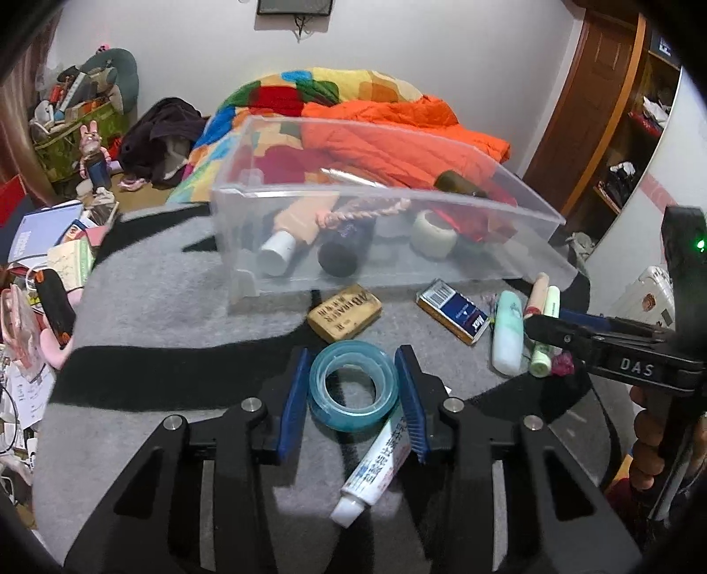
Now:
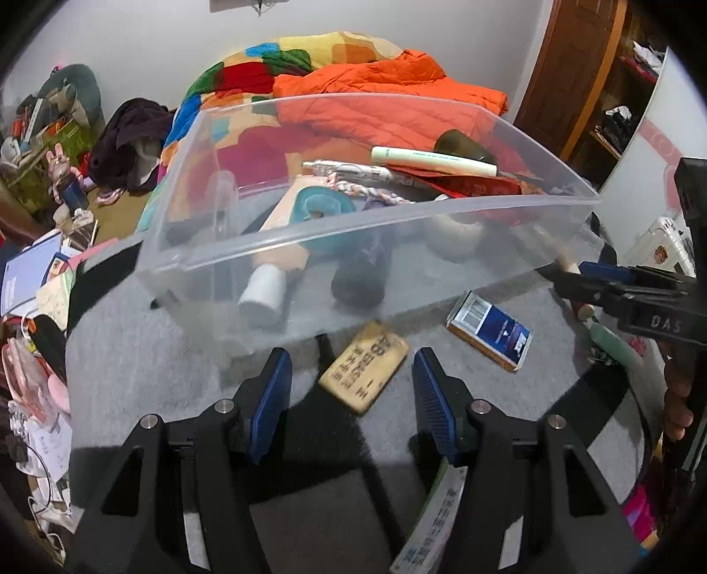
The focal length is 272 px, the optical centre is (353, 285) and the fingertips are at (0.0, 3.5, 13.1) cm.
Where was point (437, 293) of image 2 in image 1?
[411, 279]
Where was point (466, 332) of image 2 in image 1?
[431, 305]
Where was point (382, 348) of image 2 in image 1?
[360, 300]
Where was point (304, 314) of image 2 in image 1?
[304, 275]
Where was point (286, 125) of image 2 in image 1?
[308, 149]
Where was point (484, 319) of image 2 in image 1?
[448, 299]
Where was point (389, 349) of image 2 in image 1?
[366, 302]
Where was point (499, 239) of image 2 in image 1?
[472, 252]
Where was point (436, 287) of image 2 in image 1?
[412, 274]
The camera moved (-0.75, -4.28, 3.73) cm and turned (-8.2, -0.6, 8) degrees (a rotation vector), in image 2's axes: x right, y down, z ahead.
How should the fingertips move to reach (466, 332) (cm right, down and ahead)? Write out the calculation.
In image 1: (431, 305)
Lens distortion: small
With the camera's turn undone = (431, 305) rotated by (8.2, 0.6, -8) degrees = (434, 255)
Parallax in y = 255 − 332 = -77 px
Pixels from centre = 255 − 285 = -30 px
Depth = (focal length × move down − pixels from centre × move ahead) ÷ parallax = (272 × (-4.28) − (-30) × 3.73) ÷ (-77) = (-1164.16 − (-111.9)) ÷ (-77) = -1052.26 ÷ (-77) = 13.7 cm
Right of the camera ≈ 6.1 cm
Down from the camera ≈ 2.5 cm
Offset = (right, down, depth) − fingertips = (6.1, 2.5, 13.7) − (0.0, 3.5, 13.1) = (6.1, -1.0, 0.6) cm
Between the fingers? no
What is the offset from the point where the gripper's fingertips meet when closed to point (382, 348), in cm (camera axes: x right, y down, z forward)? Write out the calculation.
In image 1: (360, 300)
Lens distortion: small
With the camera's turn undone = (360, 300) rotated by (8.2, 0.6, -8) degrees = (362, 260)
Parallax in y = 260 − 348 = -88 px
Pixels from centre = 260 − 285 = -25 px
Depth = (focal length × move down − pixels from centre × move ahead) ÷ parallax = (272 × (-4.28) − (-25) × 3.73) ÷ (-88) = (-1164.16 − (-93.25)) ÷ (-88) = -1070.91 ÷ (-88) = 12.2 cm
Right of the camera = (x − centre x) × depth ÷ focal length = (382 − 353) × 12.2 ÷ 272 = 1.3 cm
Down from the camera = (y − centre y) × depth ÷ focal length = (348 − 285) × 12.2 ÷ 272 = 2.8 cm
Offset = (right, down, depth) − fingertips = (1.3, 2.8, 12.2) − (0.0, 3.5, 13.1) = (1.3, -0.7, -0.9) cm
Between the fingers? yes
